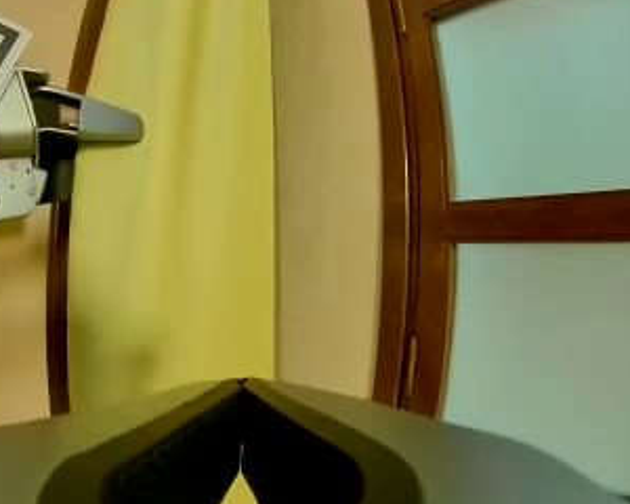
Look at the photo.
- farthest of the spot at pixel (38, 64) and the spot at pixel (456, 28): spot at pixel (38, 64)
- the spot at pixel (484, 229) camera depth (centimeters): 31.2
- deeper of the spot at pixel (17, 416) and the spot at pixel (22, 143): spot at pixel (17, 416)
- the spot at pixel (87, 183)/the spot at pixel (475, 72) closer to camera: spot at pixel (87, 183)
